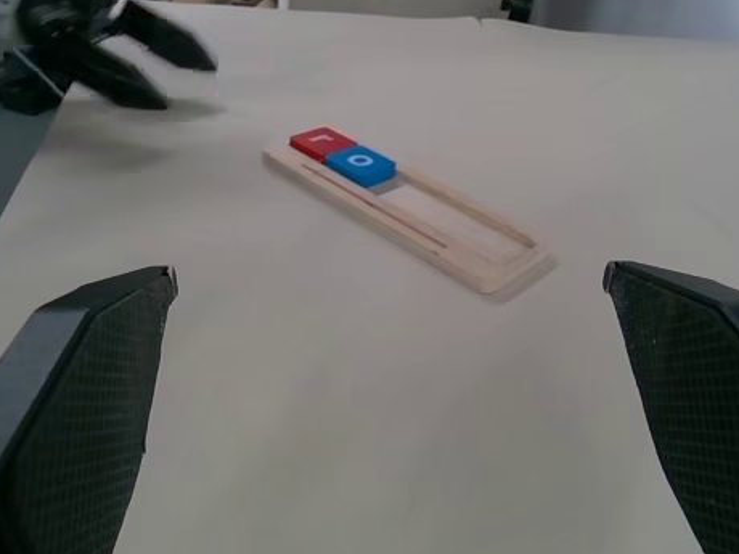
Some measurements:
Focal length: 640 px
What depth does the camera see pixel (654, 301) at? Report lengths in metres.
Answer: 0.090 metres.
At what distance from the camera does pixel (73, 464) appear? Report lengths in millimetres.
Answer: 66 millimetres.
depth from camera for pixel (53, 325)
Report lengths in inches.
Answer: 2.8 inches.
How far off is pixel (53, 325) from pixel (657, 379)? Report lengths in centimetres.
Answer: 7.8 centimetres.
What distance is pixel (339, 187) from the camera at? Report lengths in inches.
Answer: 14.2 inches.
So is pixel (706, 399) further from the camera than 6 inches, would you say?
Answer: No.
